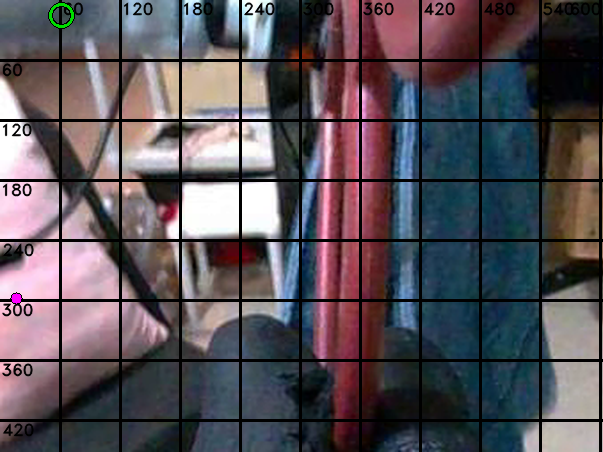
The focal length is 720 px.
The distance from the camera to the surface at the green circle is 369 millimetres.
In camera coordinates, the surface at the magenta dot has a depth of 815 millimetres.
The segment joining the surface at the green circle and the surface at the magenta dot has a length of 526 millimetres.
